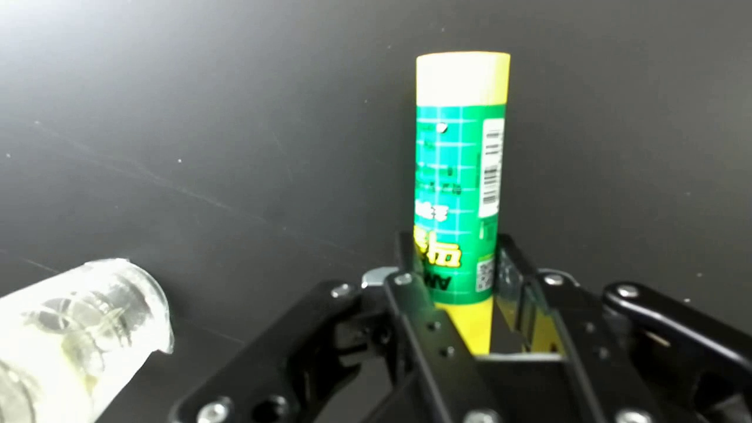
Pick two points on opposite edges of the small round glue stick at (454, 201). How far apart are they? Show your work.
Real size ≈ 3.0 cm
Edge pixels: (414, 199), (499, 204)
Size in the image = √((499 − 414)² + (204 − 199)²) = 85 px
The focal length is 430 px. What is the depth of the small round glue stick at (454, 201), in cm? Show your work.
Depth = focal length × real size ÷ size in the image = 430 × 3.0 ÷ 85 = 15.2 cm
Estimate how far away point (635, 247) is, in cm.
19.5
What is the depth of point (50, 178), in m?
0.184
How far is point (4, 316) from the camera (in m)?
0.131
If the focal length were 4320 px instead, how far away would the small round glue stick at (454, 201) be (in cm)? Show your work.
Depth = focal length × real size ÷ size in the image = 4320 × 3.0 ÷ 85 = 152.5 cm
